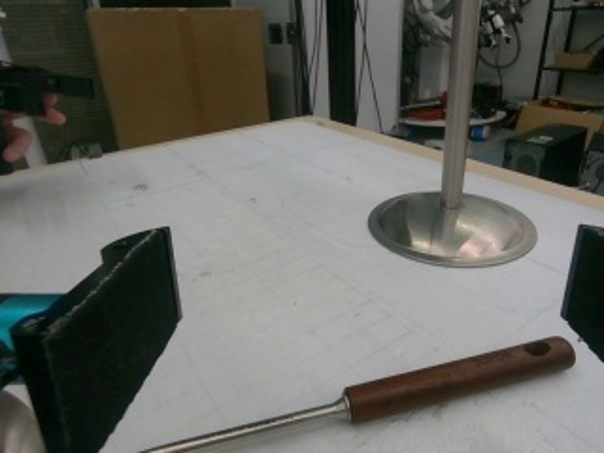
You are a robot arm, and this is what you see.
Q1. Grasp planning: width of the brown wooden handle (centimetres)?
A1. 1.5

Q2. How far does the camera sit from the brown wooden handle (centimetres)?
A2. 19.1

